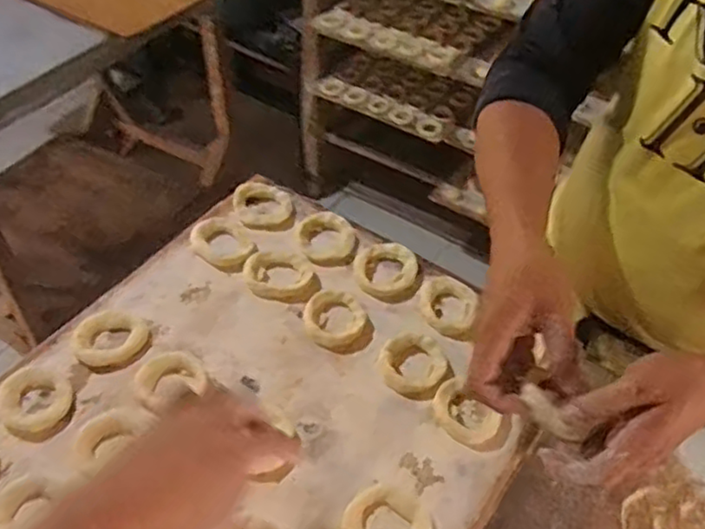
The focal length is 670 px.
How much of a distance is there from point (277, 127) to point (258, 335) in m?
1.624

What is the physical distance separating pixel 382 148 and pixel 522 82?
5.188 ft

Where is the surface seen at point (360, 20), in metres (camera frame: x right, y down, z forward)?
(0.018, -0.640, 1.832)

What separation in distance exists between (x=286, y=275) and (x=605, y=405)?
13.15 inches

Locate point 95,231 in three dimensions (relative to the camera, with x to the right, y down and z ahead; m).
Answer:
(-0.792, -0.098, 2.057)

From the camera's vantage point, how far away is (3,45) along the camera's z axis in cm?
150.5

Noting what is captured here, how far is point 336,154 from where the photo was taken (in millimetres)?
2314

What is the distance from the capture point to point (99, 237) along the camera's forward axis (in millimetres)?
2073

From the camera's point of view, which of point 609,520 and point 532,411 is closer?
point 532,411

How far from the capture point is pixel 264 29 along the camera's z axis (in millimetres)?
1927

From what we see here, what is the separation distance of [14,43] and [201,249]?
110.8 cm

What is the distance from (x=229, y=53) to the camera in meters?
1.925

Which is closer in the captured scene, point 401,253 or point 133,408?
point 133,408

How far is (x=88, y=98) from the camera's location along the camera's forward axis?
2.234m

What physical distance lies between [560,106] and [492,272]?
252 mm

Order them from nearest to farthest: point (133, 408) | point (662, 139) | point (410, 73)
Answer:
point (133, 408), point (662, 139), point (410, 73)

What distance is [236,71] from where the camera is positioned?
78.22 inches

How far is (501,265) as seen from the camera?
552 millimetres

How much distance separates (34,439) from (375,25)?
4.895 ft

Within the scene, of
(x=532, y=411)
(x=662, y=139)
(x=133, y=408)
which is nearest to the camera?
(x=532, y=411)

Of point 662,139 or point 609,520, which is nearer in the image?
point 609,520

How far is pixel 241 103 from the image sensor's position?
207.5 cm

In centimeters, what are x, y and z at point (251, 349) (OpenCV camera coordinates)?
(-9.8, 8.3, 64.2)
